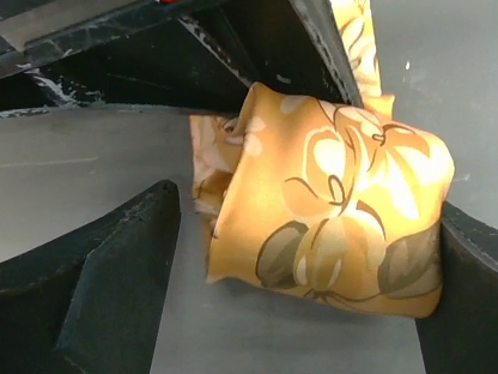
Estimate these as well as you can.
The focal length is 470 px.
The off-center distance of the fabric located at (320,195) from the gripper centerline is 0.8 cm to the right.
